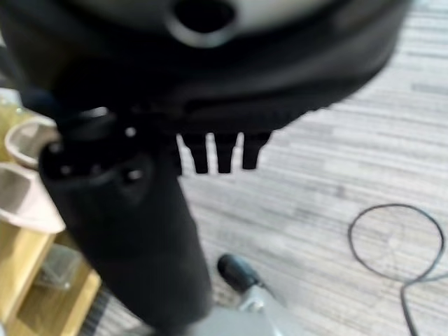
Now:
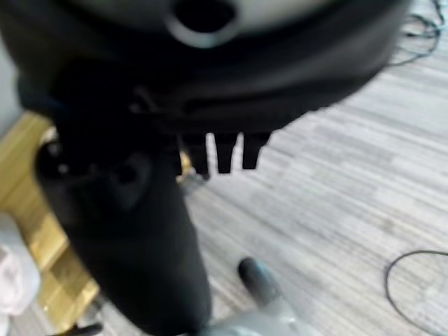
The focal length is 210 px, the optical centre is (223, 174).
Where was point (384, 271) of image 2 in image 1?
[347, 234]
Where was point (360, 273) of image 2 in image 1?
[327, 241]
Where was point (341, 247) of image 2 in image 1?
[306, 222]
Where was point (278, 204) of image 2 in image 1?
[241, 197]
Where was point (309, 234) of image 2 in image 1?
[275, 218]
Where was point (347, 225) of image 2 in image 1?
[306, 200]
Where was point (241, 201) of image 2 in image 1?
[206, 202]
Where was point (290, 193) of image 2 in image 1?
[250, 183]
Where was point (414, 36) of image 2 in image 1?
hidden
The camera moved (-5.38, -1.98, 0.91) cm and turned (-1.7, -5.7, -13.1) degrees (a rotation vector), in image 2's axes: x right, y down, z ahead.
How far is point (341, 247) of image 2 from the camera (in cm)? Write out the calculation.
In image 1: (306, 222)
Lens distortion: small
With the camera's turn undone = (306, 222) rotated by (1.7, 5.7, 13.1) degrees = (317, 238)
Disparity in x = 317 - 341 = -24 px
Pixels from centre = 317 - 223 = 94 px
Depth = (focal length * move right - pixels from centre * move ahead) / disparity = (210 * (-5.38) - 94 * 0.91) / (-24) = (-1129.8 - 85.54) / (-24) = -1215.34 / (-24) = 50.6 cm
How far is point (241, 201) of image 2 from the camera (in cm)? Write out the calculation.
In image 1: (206, 202)
Lens distortion: small
With the camera's turn undone = (206, 202) rotated by (1.7, 5.7, 13.1) degrees = (222, 193)
Disparity in x = 222 - 241 = -19 px
Pixels from centre = 222 - 223 = -1 px
Depth = (focal length * move right - pixels from centre * move ahead) / disparity = (210 * (-5.38) - (-1) * 0.91) / (-19) = (-1129.8 - (-0.91)) / (-19) = -1128.89 / (-19) = 59.4 cm
